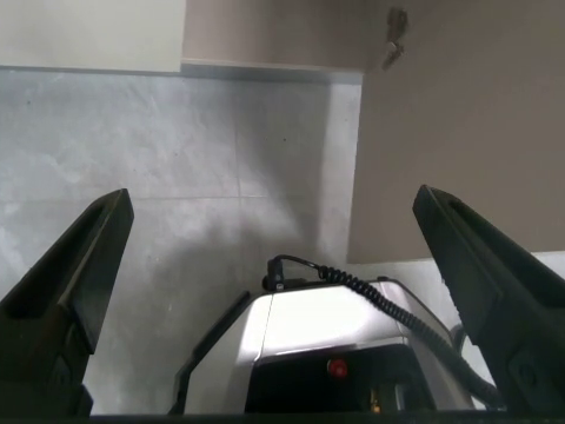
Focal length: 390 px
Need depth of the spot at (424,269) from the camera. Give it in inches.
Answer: Close to 35.1 in.
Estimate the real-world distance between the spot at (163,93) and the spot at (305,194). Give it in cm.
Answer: About 34.5 cm apart.
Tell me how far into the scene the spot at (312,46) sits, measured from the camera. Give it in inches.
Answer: About 27.8 in.
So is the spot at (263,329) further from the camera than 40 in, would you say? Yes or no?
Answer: No
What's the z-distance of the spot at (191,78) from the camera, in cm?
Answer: Somewhere near 73.4 cm.
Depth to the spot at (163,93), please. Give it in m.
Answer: About 0.707 m from the camera.
